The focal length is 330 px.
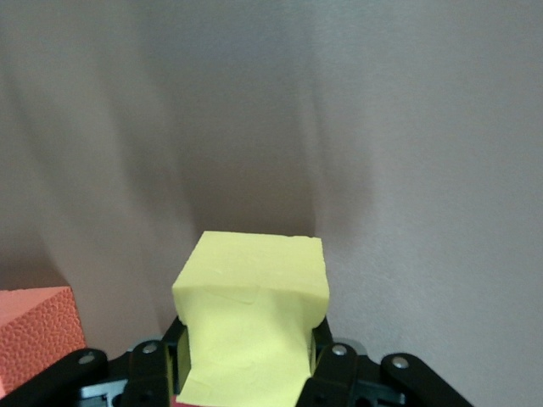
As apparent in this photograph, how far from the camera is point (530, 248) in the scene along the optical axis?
17.9 cm

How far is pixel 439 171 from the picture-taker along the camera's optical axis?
0.583 ft

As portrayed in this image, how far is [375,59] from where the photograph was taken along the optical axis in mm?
172

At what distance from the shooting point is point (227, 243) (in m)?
0.167

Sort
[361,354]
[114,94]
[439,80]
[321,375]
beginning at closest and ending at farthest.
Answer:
[321,375], [361,354], [439,80], [114,94]

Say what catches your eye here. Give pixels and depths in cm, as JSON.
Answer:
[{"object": "yellow block", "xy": [252, 297], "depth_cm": 12.9}]

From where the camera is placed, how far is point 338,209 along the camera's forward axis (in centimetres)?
19.0

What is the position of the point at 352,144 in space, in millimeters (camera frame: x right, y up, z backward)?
(43, 35, -182)

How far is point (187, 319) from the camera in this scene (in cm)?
13.4

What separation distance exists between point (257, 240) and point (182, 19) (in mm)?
129

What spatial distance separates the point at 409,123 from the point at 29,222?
250 mm

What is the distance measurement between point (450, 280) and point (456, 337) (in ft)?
0.121

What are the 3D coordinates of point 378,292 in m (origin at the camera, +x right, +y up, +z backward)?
(0.062, -0.051, -0.196)

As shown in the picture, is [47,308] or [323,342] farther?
[47,308]

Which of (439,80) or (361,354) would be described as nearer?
(361,354)

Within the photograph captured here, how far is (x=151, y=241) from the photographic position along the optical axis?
0.211 meters

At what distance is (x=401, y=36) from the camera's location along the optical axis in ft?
0.550

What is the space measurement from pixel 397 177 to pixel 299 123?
62mm
